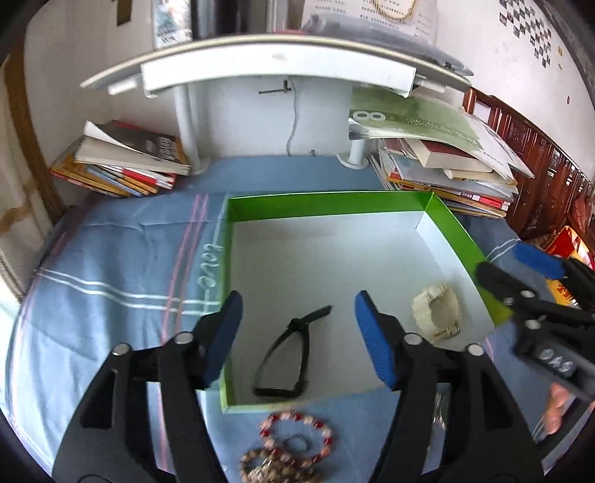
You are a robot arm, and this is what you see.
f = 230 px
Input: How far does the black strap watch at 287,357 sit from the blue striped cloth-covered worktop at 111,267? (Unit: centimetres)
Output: 26.5 cm
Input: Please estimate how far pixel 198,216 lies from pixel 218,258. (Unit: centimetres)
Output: 9.1 cm
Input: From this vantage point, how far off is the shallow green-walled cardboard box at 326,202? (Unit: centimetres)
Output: 26.2 cm
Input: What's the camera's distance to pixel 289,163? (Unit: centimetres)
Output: 46.4 cm
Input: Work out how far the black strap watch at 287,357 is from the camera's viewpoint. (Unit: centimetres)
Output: 19.2 cm
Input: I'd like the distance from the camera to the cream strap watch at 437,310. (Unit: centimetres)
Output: 20.7 cm
